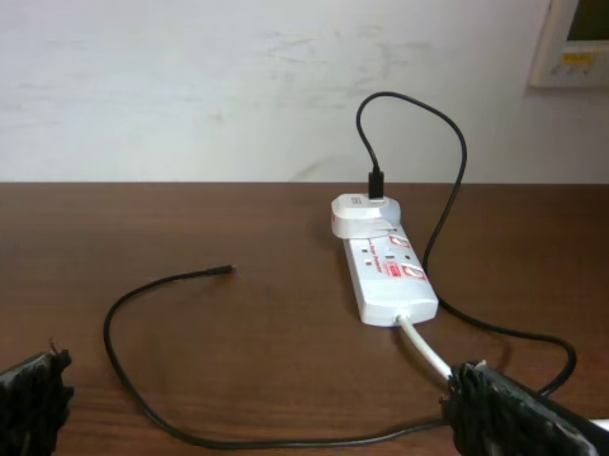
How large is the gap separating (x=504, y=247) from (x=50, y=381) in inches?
18.82

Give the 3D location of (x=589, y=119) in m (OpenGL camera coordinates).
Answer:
(0.379, 0.145, -0.590)

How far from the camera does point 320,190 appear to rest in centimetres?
59.3

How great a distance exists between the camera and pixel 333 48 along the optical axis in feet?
1.756

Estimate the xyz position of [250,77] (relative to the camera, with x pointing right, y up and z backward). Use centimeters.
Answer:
(-7.3, 20.2, -54.8)

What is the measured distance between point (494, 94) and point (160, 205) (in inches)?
18.43

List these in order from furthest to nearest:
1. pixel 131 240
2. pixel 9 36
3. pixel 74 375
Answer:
pixel 9 36 → pixel 131 240 → pixel 74 375

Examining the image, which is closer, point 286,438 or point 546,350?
point 286,438

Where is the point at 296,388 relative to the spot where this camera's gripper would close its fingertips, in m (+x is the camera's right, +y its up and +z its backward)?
(0.004, -0.081, -0.202)

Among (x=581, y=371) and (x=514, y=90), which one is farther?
(x=514, y=90)

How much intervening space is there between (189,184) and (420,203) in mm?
330

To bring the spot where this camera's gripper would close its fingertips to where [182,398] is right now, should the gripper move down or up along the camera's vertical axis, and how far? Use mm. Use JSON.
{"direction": "down", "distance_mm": 86}

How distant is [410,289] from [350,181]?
288 mm

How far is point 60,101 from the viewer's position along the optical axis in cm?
54.9

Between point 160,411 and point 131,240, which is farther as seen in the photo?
point 131,240

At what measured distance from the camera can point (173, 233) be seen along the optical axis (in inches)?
18.81

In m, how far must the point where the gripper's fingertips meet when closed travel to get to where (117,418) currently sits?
0.227

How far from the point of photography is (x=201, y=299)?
375mm

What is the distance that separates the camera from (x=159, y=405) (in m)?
0.276

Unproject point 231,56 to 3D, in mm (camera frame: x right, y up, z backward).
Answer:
(-97, 226, -534)

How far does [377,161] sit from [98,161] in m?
0.414

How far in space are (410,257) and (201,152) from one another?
0.345 m

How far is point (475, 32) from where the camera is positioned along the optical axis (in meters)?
0.532

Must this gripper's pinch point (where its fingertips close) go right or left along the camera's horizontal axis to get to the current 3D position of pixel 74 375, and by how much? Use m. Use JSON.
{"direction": "left", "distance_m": 0.163}

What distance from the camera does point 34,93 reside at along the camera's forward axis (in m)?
0.541

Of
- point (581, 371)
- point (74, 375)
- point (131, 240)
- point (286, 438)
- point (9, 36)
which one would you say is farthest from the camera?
point (9, 36)

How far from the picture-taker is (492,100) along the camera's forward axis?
574mm
